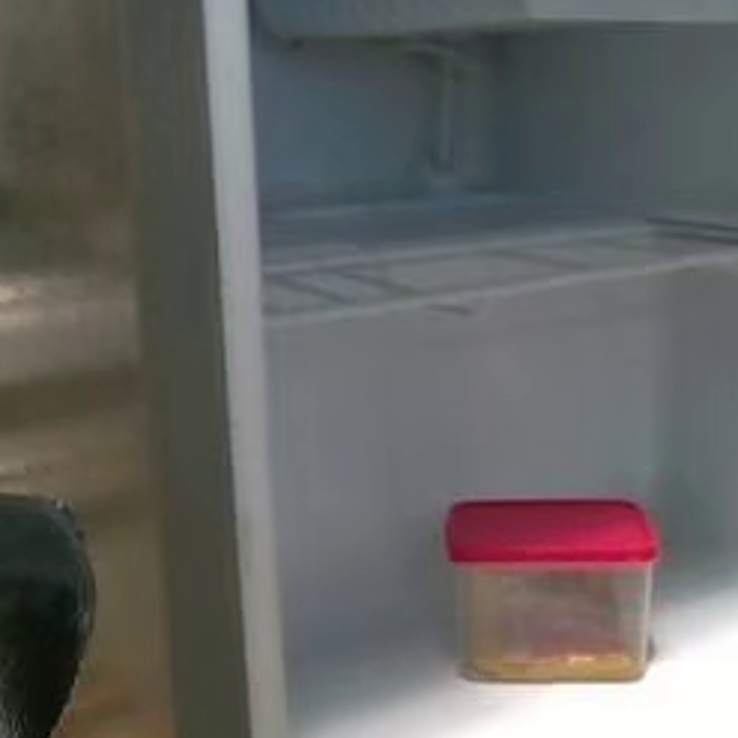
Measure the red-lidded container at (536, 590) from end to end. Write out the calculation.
Physical size ≈ 8.3 cm
Edge pixels: (458, 590), (649, 590)
Apparent size = 649 − 458 = 191 px
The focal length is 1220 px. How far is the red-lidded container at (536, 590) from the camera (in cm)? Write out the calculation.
Depth = focal length × physical size ÷ apparent size = 1220 × 8.3 ÷ 191 = 53.0 cm
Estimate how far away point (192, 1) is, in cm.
28.9
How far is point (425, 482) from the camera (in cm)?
61.0
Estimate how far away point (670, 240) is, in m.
0.595
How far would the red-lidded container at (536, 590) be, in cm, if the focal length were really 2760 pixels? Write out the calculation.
Depth = focal length × physical size ÷ apparent size = 2760 × 8.3 ÷ 191 = 119.9 cm
